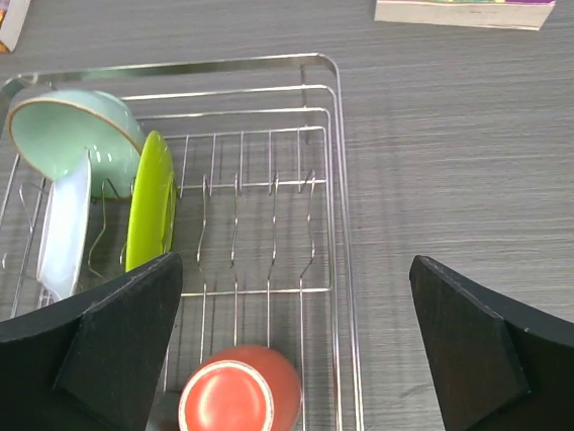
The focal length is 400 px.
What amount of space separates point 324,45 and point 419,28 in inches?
4.66

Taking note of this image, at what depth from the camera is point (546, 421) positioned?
6.7cm

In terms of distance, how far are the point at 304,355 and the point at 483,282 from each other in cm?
18.2

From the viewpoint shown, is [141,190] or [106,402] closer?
[106,402]

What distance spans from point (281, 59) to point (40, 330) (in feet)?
1.060

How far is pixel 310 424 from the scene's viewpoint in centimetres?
34.1

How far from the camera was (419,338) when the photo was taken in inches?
14.01

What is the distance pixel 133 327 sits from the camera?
0.109 meters

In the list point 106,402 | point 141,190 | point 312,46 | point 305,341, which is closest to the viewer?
point 106,402

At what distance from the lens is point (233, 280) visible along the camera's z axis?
1.285 ft

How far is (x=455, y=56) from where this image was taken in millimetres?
459

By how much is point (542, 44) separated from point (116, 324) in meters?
0.544

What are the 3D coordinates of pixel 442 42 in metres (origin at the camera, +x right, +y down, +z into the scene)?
(0.187, -0.208, 0.467)

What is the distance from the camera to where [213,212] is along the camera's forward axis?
1.377ft

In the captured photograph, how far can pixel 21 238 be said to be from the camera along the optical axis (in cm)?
43.2

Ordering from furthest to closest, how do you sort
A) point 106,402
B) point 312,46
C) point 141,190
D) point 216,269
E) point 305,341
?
point 312,46, point 216,269, point 305,341, point 141,190, point 106,402

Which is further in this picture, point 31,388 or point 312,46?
point 312,46

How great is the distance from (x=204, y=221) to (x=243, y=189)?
5.2 centimetres

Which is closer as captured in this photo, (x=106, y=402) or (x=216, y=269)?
(x=106, y=402)

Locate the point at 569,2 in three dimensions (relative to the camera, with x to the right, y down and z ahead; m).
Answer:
(0.347, -0.261, 0.469)

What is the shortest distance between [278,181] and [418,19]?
0.270 meters

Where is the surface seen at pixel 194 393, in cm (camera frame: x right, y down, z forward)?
(-5.6, 10.7, 23.9)

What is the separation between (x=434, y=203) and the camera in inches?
15.70
